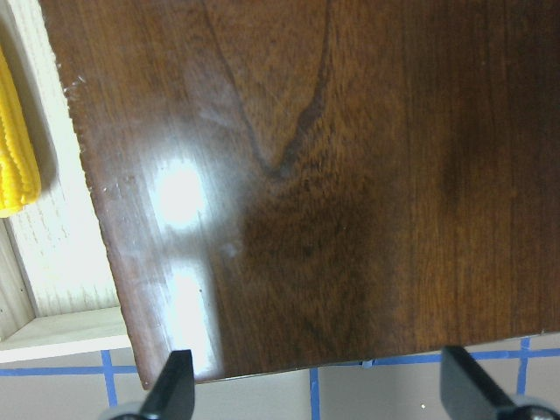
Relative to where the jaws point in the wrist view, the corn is 6.4 centimetres up.
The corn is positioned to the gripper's left.
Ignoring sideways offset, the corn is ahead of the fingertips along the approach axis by 13.4 centimetres.
